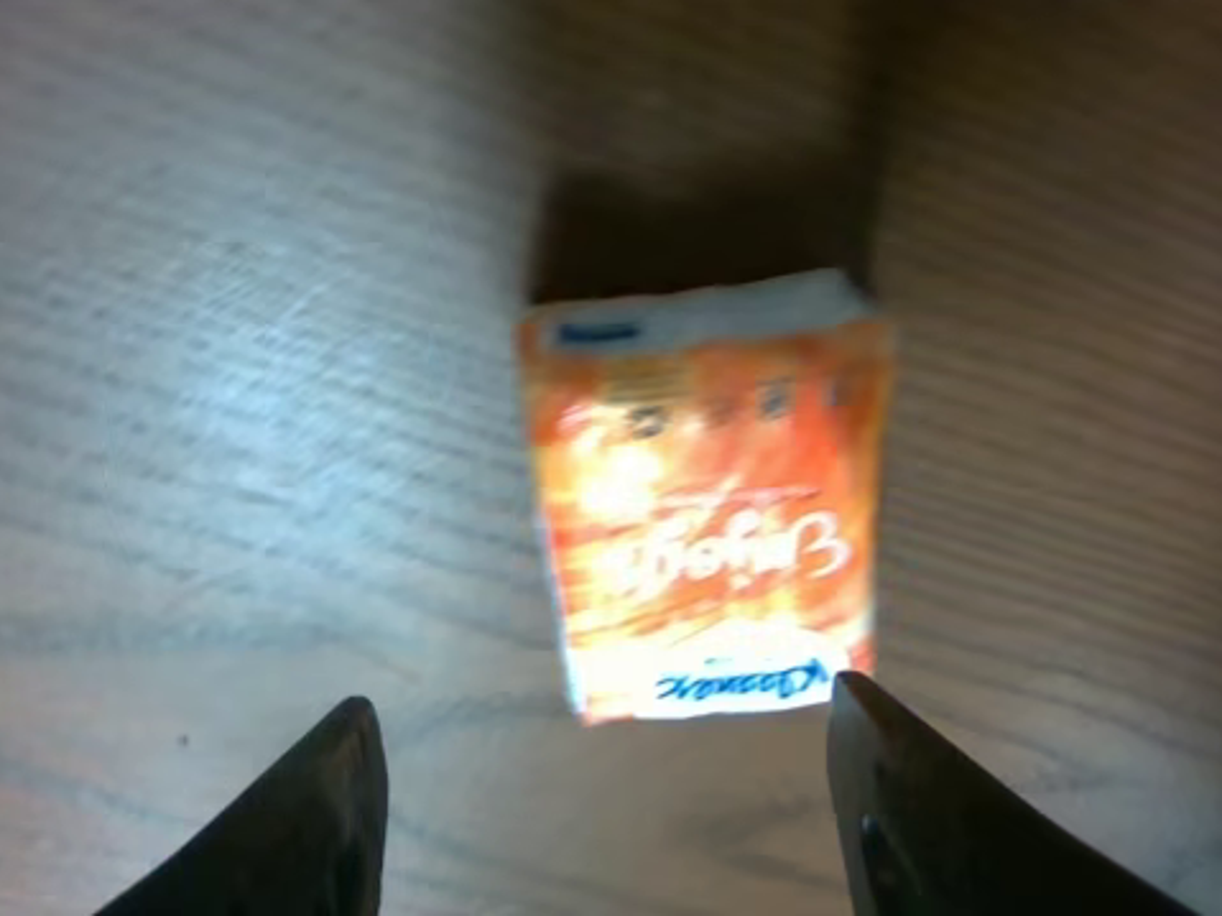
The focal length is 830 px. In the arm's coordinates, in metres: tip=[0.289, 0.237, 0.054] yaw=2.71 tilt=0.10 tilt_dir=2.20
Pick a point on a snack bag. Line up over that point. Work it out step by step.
Snack bag: at (702, 391)
Where the gripper would land: (560, 539)
Offset right in the picture ≈ 0.023 m
Offset up in the picture ≈ 0.024 m
Picture right, in the arm's axes = (cos(yaw), sin(yaw)) = (cos(2.71), sin(2.71)) = (-0.908, 0.418)
Picture up, in the arm's axes = (-sin(yaw), cos(yaw)) = (-0.418, -0.908)
Move = offset right × picture right + offset up × picture up = 0.023 × (-0.908, 0.418) + 0.024 × (-0.418, -0.908) = (-0.031, -0.012) m
Goal = tip + move = (0.289, 0.237) + (-0.031, -0.012) = (0.258, 0.225) m
Length of the move = √((-0.031)² + (-0.012)²) = 0.033 m
Already lined up (within 0.02 m)? 0.033 ≥ 0.02, so no
